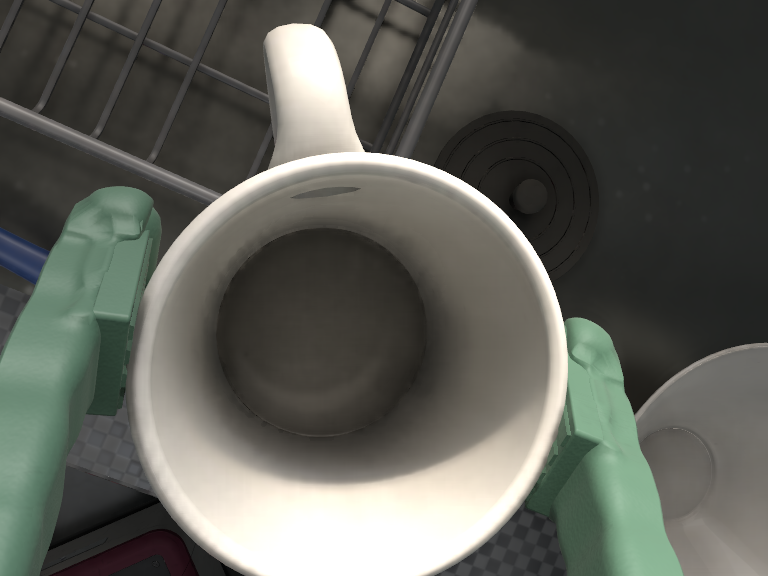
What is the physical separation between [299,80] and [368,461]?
4.03 inches

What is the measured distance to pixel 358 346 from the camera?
19.4 cm

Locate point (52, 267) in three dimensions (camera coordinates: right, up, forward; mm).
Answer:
(-55, 3, 98)

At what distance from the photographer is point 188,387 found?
0.434 ft

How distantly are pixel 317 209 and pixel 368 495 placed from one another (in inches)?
2.78

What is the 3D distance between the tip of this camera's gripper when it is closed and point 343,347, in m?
0.060

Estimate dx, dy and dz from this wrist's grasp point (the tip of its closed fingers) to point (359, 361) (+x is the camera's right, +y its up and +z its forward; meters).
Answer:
(-0.001, -0.019, 0.059)

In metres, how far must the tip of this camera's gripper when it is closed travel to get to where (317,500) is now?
0.046

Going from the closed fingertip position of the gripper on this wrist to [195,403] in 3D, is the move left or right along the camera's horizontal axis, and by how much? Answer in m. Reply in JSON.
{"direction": "left", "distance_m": 0.036}

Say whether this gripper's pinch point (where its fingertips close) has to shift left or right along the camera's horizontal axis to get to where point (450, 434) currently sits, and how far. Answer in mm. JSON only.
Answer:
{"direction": "right", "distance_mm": 23}

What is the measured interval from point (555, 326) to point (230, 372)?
113 mm

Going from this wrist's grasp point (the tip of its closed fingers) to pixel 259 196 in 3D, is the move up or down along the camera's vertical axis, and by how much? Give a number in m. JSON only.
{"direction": "up", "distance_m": 0.021}

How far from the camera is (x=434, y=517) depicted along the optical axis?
12.1 cm

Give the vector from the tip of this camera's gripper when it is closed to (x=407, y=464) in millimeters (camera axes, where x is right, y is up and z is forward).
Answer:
(13, -40, 16)

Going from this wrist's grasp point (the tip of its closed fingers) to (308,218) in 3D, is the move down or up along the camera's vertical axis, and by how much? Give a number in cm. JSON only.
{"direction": "up", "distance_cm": 2.5}

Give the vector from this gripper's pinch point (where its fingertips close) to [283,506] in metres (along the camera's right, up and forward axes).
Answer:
(-0.015, -0.043, -0.005)

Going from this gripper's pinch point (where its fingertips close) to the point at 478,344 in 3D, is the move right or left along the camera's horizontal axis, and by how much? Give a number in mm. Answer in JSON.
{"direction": "right", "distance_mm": 31}

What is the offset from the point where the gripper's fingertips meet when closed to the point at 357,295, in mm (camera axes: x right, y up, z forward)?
(-2, 3, 58)

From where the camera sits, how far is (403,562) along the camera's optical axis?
0.109 m

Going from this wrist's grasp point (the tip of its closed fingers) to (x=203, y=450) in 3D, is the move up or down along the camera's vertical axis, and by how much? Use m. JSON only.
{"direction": "down", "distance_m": 0.029}
